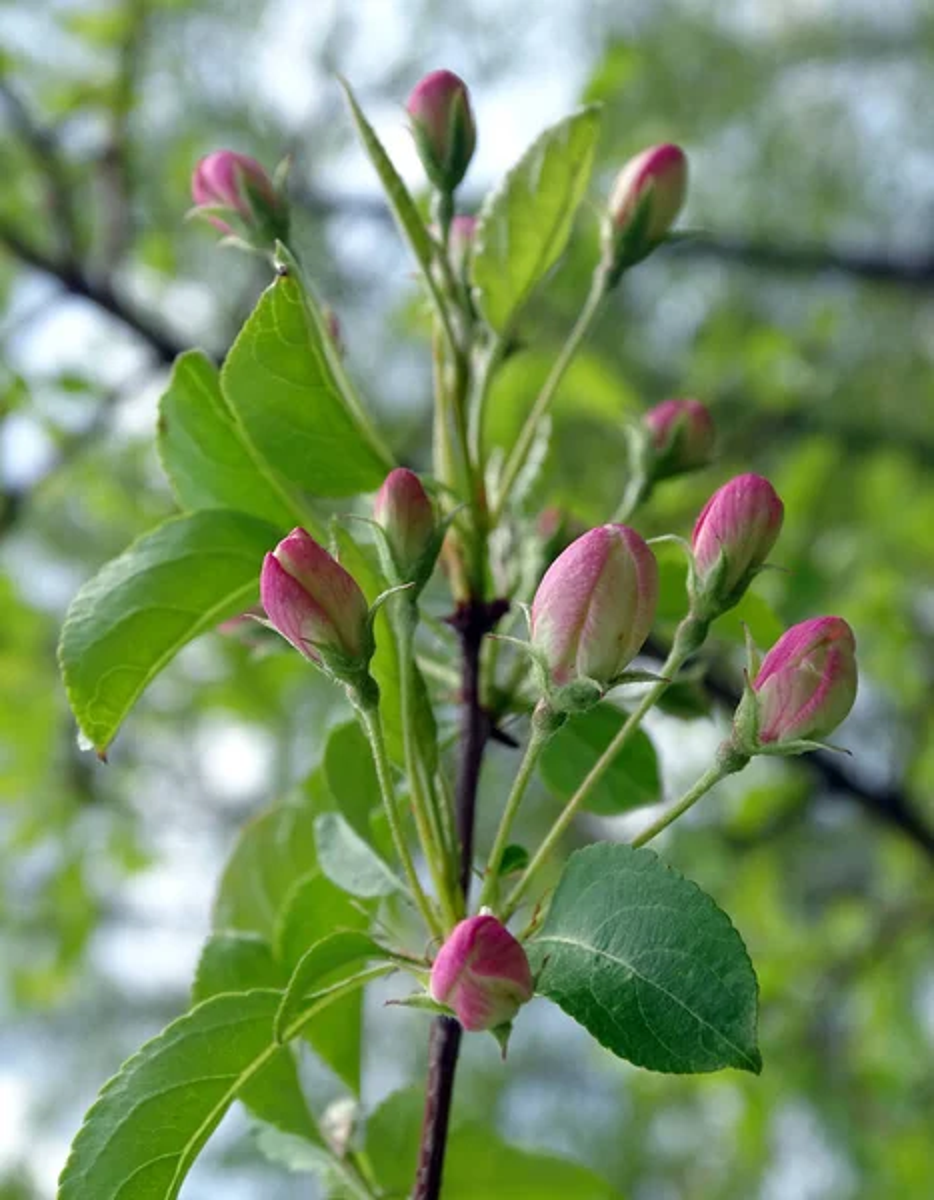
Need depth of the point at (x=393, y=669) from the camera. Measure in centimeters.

Roughly 20.4 cm.

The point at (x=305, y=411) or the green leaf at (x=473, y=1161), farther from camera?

The green leaf at (x=473, y=1161).

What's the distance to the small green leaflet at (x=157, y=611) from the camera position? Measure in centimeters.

Roughly 21.2 cm.

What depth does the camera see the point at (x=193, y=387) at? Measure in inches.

Roughly 8.6 in.

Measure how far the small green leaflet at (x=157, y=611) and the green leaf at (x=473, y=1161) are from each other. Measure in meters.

Roughly 0.087 m.

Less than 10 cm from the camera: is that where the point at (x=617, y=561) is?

No.

